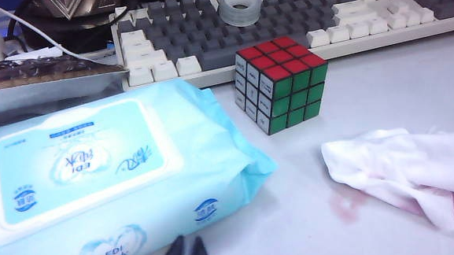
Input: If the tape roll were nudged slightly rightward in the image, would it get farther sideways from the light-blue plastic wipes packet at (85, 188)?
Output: yes
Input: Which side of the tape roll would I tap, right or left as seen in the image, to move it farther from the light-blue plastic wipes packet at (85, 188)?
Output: left
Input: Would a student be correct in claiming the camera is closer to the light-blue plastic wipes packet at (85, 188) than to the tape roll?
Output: yes
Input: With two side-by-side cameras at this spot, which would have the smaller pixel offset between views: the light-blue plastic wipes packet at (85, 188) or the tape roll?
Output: the tape roll
